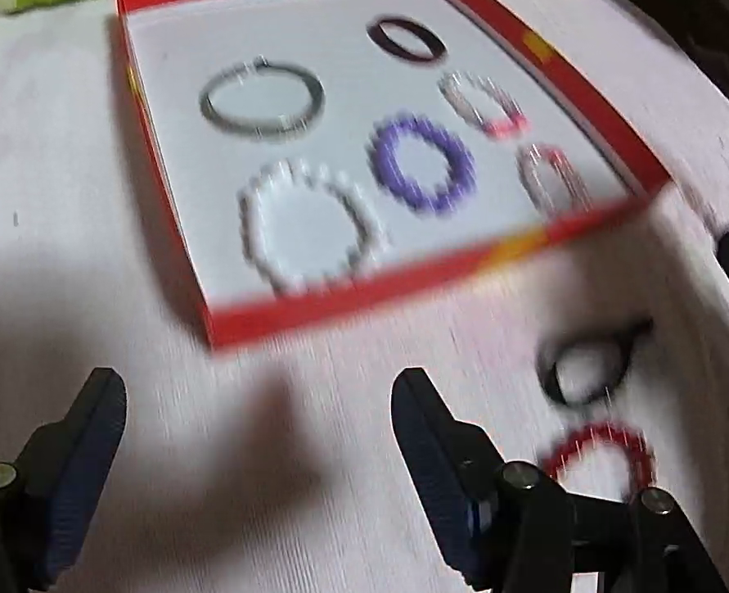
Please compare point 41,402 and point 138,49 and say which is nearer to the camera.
point 41,402
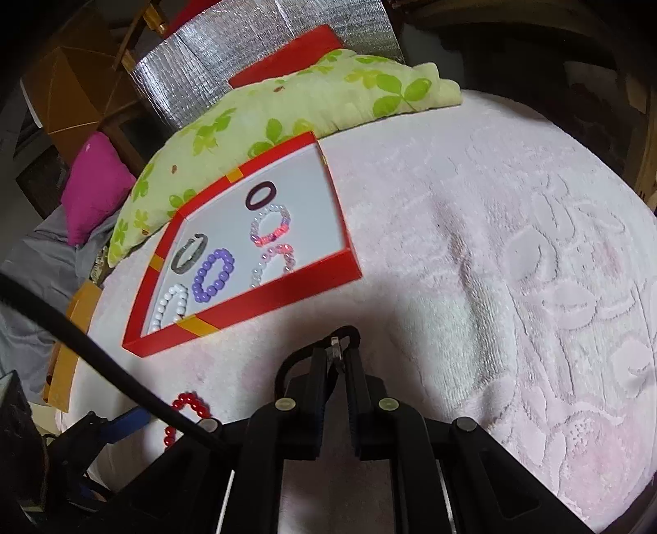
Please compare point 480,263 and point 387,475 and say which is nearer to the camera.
point 387,475
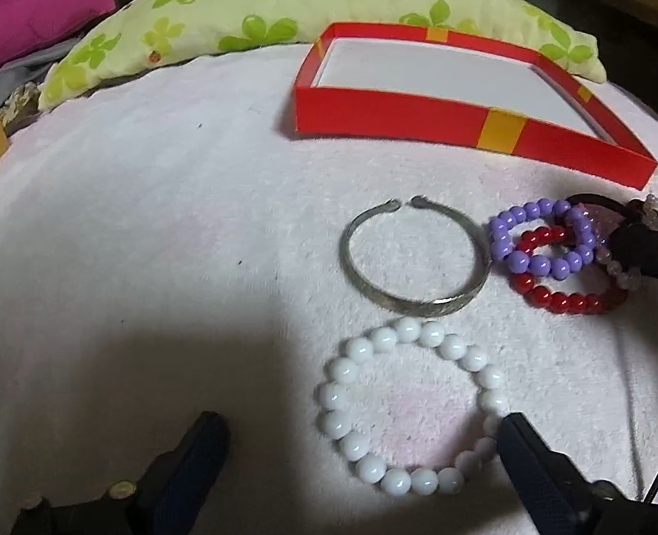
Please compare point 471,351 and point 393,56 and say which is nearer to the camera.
point 471,351
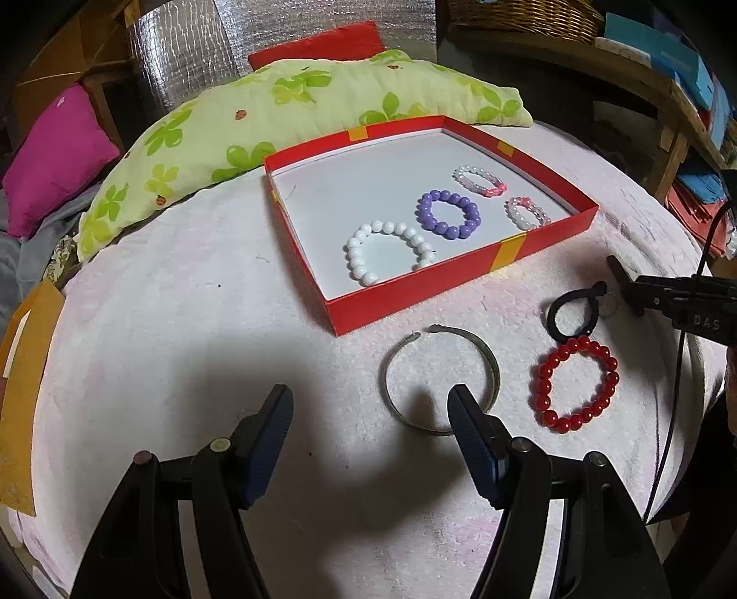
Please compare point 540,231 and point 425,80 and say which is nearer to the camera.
point 540,231
